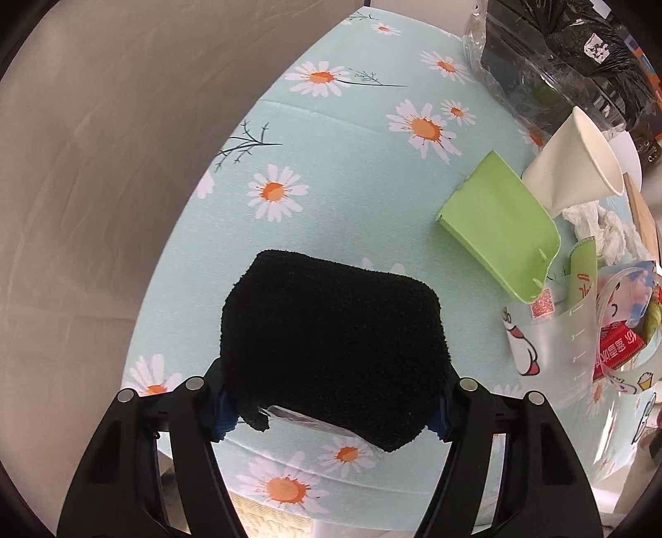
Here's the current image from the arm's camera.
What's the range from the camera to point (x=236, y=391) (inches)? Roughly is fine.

3 inches.

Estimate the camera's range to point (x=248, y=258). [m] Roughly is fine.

0.15 metres.

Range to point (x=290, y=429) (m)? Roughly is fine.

0.13 metres.

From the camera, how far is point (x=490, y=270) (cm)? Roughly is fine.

13 centimetres.

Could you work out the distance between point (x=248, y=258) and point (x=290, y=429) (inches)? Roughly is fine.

4 inches.

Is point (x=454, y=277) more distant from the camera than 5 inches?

Yes.

